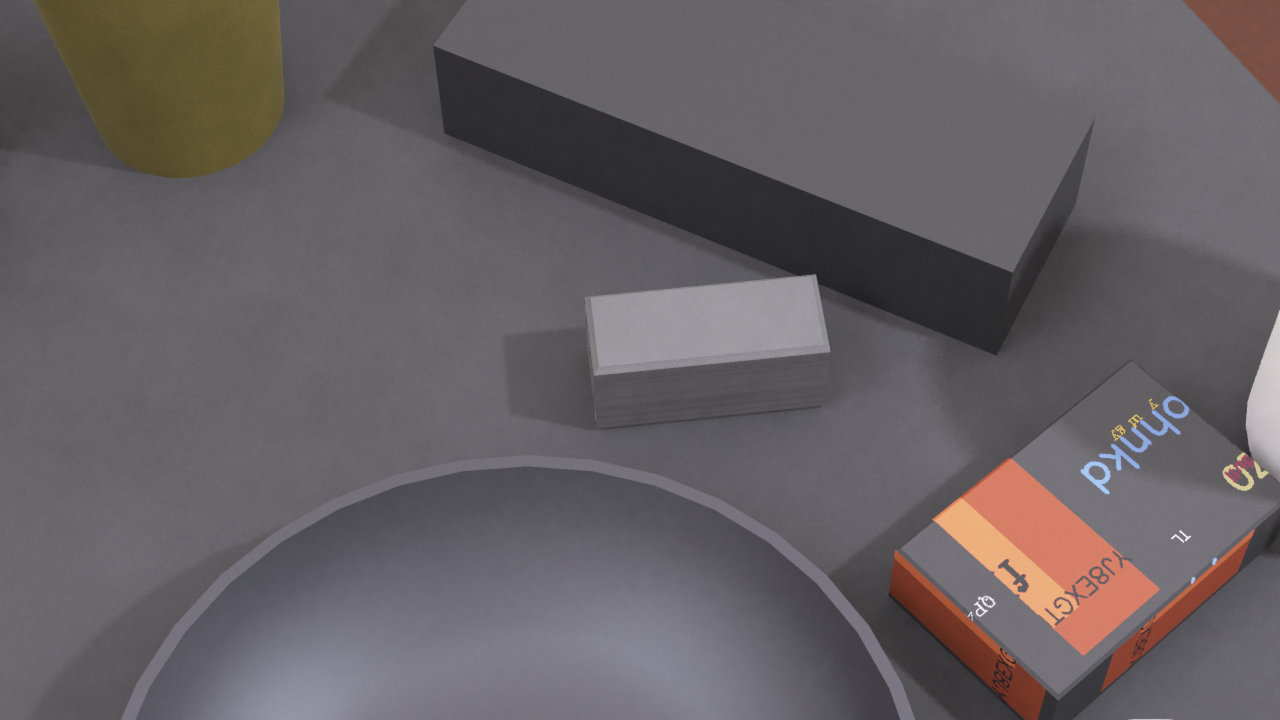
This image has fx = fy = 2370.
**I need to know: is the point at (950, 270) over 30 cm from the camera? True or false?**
True.

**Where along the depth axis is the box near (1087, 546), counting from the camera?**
~53.5 cm.

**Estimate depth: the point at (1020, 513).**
~54.0 cm.

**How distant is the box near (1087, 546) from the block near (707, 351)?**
~10.0 cm.

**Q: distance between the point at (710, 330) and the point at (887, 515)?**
~6.1 cm.

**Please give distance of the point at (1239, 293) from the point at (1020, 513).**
~10.4 cm.

